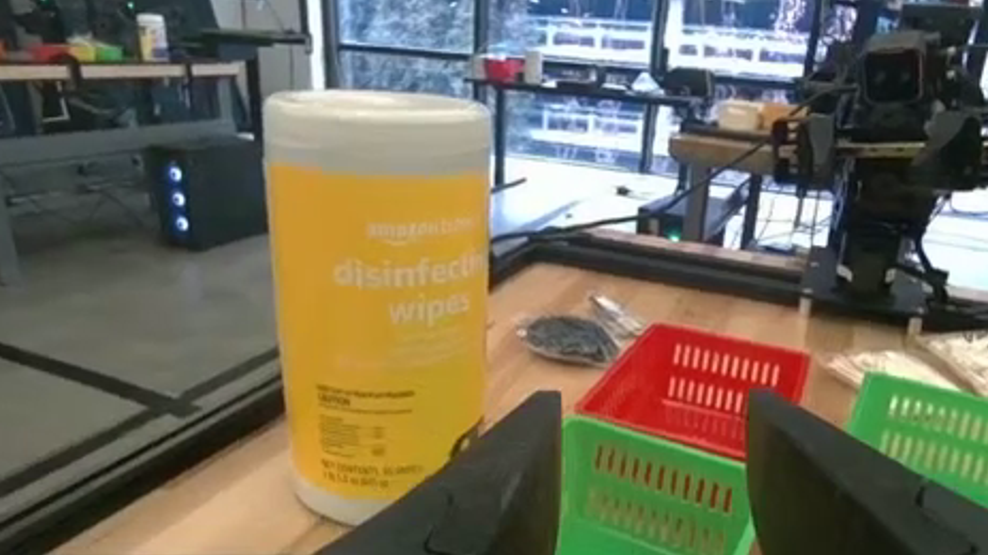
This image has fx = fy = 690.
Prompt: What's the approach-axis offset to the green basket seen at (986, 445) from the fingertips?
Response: 275 millimetres.

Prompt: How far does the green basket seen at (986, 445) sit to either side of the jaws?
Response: 230 millimetres right.

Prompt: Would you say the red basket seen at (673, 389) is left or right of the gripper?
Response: Right.

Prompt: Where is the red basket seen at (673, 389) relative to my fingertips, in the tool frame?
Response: 42 millimetres right / 179 millimetres down / 359 millimetres forward.

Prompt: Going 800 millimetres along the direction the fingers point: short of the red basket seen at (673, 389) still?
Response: No.

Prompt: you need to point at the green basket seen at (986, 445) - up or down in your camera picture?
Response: Down.

